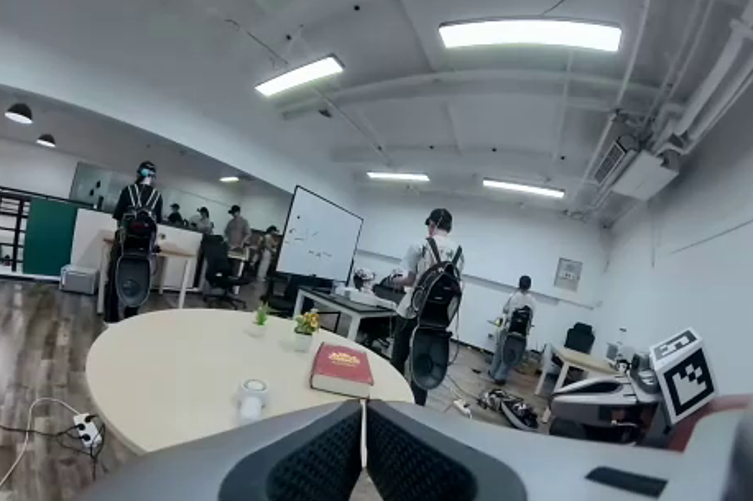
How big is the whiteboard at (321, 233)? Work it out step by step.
Actual span ~ 87.3 cm
Edges: (311, 275), (329, 202)
Apparent span = sqrt((329 - 311)**2 + (275 - 202)**2) = 75 px
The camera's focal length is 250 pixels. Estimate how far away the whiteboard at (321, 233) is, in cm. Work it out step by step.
Depth = focal length * actual span / apparent span = 250 * 87.3 / 75 = 291.0 cm
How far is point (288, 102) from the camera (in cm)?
372.4
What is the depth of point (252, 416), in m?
0.417
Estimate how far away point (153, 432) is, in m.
0.310
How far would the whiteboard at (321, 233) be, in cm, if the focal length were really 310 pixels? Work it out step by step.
Depth = focal length * actual span / apparent span = 310 * 87.3 / 75 = 360.8 cm
